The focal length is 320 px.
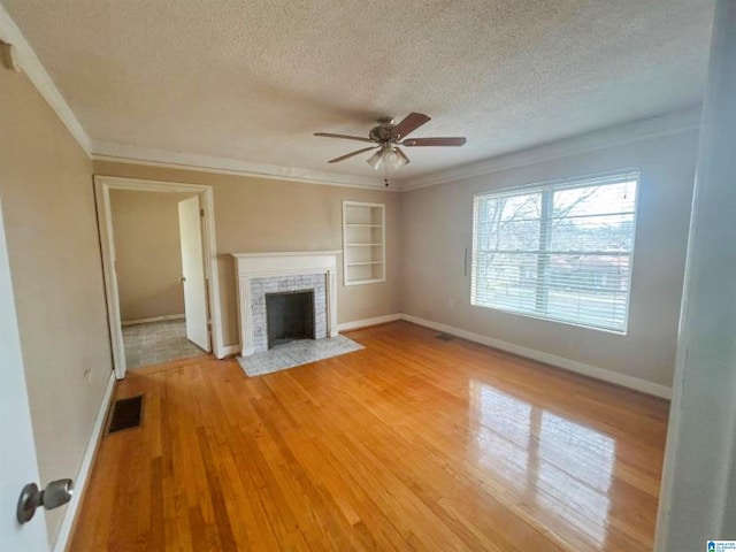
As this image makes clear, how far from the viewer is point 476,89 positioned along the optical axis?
6.96 ft

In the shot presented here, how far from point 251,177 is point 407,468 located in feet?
11.8

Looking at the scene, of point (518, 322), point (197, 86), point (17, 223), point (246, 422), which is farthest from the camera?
point (518, 322)

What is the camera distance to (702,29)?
60.6 inches

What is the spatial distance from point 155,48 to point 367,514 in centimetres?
269

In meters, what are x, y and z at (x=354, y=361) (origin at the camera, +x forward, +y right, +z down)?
(3.75, -0.16, 1.02)

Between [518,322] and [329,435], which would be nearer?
[329,435]

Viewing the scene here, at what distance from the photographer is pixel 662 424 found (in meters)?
2.39

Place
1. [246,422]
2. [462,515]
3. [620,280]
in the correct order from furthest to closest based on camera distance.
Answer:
[620,280], [246,422], [462,515]

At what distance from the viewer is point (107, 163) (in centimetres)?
319

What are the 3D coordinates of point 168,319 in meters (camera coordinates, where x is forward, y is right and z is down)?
(5.89, -3.72, 0.80)

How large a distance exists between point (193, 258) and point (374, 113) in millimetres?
2967

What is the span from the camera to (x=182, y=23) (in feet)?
4.83

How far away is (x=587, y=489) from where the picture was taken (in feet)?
6.01

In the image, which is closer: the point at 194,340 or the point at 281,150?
the point at 281,150

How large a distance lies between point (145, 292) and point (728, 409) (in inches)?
274

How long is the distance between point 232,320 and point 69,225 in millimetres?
2043

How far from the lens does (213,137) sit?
3.01 m

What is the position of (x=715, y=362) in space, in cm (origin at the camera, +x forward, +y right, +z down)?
(39, 42, 11)

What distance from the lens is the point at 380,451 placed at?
217 centimetres

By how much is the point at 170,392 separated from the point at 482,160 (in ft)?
14.1

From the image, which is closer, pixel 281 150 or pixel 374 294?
pixel 281 150

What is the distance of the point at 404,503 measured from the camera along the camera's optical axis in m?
1.74
